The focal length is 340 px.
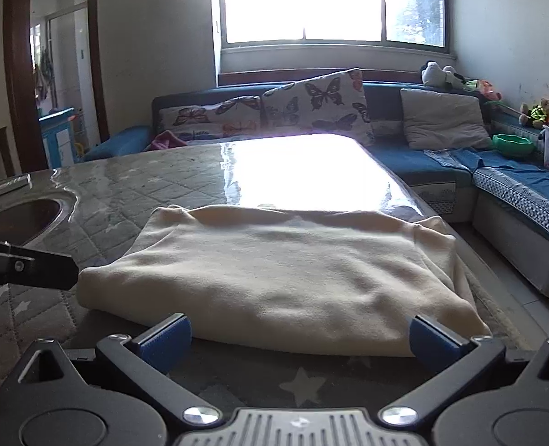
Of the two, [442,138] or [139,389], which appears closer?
[139,389]

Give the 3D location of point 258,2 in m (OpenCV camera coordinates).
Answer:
(-0.165, -1.791, 2.318)

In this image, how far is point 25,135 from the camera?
1.950 meters

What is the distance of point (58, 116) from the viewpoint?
102.53 inches

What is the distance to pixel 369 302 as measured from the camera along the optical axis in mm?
183

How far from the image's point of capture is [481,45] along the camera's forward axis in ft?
6.671

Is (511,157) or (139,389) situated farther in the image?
(511,157)

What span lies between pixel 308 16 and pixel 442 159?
1700 mm

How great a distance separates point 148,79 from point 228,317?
6.914 feet

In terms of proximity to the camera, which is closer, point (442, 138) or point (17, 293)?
point (17, 293)

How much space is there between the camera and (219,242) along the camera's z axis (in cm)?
25.8

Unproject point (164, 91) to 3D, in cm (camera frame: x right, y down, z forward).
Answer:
(-70.4, -82.6, 194.3)

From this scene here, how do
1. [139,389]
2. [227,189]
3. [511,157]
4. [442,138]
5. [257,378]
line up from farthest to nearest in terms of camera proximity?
[442,138] → [511,157] → [227,189] → [257,378] → [139,389]

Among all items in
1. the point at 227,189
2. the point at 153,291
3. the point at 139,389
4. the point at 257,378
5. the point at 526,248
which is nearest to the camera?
the point at 139,389

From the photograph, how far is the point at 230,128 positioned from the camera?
1.841 m

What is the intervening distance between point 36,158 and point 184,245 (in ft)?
8.525

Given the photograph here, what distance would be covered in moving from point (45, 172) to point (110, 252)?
0.568 meters

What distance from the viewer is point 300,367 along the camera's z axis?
171 millimetres

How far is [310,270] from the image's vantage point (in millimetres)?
220

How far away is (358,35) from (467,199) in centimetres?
179.4

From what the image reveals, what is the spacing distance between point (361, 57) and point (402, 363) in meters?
2.771

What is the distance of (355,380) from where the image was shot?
6.33 inches

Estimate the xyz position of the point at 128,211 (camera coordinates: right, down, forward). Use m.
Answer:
(-0.190, -0.016, 0.412)
